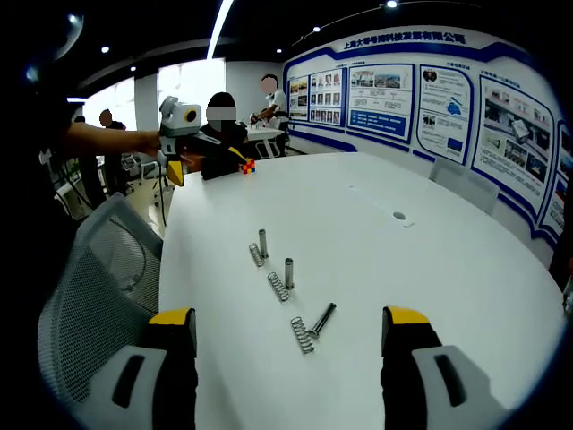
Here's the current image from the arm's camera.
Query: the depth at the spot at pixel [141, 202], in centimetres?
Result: 221.9 centimetres.
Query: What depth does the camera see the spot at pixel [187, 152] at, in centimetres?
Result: 32.4 centimetres.
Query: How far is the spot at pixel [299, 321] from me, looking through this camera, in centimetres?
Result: 23.1 centimetres.
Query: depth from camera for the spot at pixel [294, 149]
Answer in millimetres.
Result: 4409 millimetres.
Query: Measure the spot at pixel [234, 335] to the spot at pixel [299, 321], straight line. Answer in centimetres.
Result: 9.1 centimetres.
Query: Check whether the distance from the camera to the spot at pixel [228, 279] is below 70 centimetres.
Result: Yes.
